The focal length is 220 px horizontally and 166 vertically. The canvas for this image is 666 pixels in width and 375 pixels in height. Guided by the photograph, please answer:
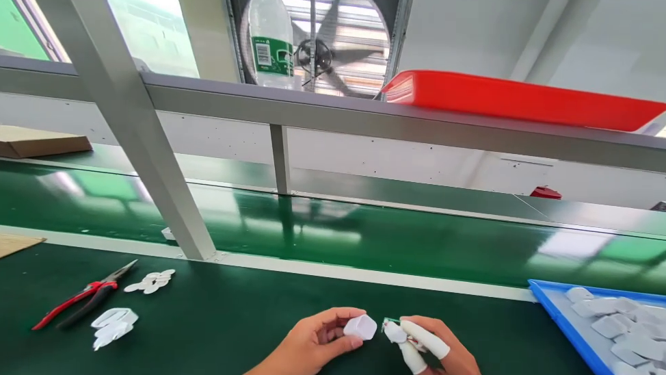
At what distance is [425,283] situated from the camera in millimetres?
398

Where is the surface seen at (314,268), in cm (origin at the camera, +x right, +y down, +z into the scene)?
(-4.0, 24.5, 48.3)

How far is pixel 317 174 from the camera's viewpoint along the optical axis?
157.5 centimetres

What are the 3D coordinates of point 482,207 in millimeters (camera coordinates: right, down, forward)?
(864, 146, 1115)

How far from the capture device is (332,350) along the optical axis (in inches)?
10.06

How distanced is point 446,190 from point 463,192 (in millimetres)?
109

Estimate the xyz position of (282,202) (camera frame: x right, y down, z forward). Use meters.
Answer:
(-0.205, 0.089, 0.952)

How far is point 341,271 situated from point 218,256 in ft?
0.982

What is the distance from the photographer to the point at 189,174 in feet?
3.224

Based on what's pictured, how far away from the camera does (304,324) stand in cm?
28.7

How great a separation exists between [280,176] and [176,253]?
43.9 cm

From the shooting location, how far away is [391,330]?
0.831 ft

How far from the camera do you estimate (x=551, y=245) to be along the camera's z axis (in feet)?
8.131

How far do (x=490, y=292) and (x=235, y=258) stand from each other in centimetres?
59.2

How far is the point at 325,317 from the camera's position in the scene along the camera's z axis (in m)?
0.293

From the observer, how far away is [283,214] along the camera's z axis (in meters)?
0.978
